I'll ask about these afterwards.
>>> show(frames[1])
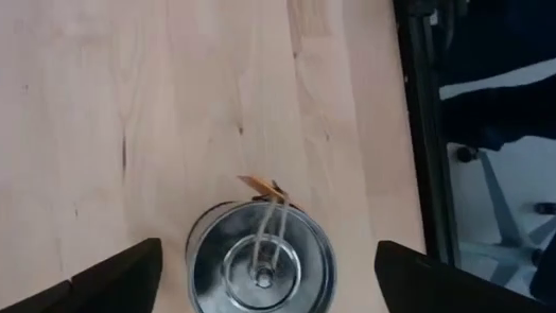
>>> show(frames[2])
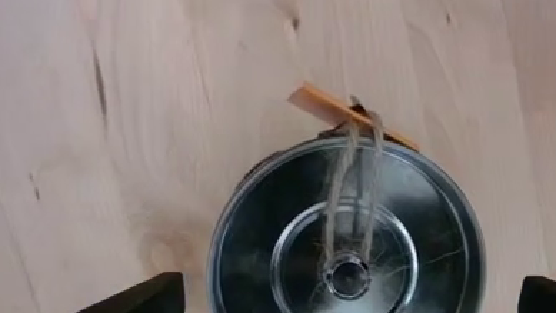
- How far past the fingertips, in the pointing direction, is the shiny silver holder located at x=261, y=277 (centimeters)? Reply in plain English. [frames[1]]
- About 5.3 centimetres, forward only.
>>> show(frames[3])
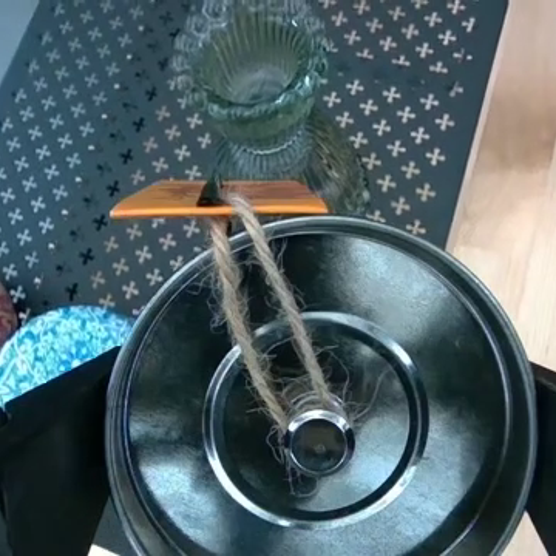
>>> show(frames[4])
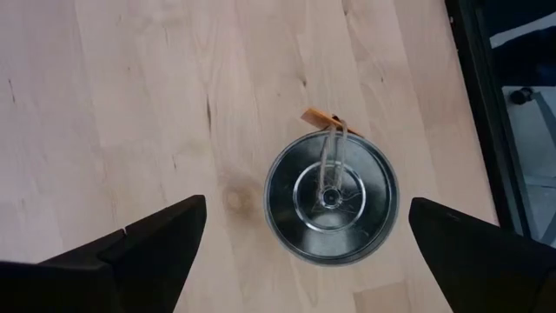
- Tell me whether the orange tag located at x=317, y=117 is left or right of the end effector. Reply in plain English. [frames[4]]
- Looks like right.
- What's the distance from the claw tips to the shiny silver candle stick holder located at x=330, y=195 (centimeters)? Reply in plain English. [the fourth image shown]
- Around 5.1 centimetres, I'd say.
